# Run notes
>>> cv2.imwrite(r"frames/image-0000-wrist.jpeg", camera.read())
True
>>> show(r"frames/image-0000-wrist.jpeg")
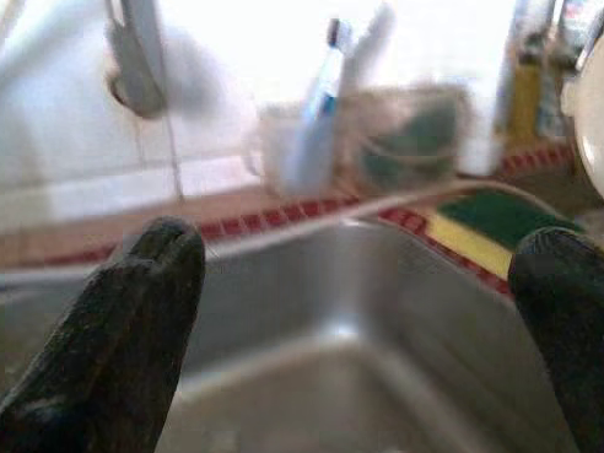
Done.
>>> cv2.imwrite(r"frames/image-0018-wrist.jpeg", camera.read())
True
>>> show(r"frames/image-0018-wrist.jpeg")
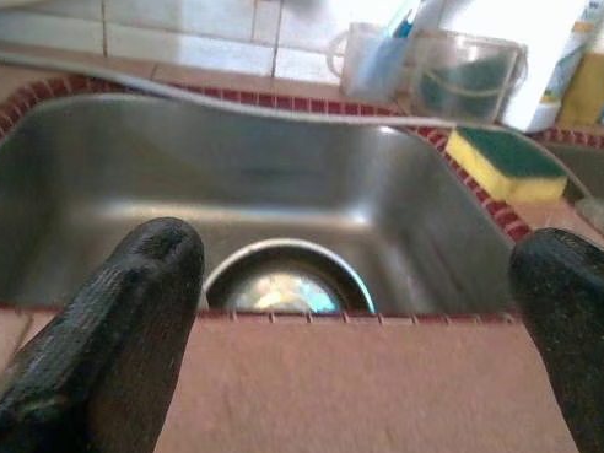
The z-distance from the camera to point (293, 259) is 41.8 cm.
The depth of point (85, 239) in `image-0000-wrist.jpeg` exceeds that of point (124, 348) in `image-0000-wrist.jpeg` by 34.0 cm.
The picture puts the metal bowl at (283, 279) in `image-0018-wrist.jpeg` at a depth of 42.4 cm.
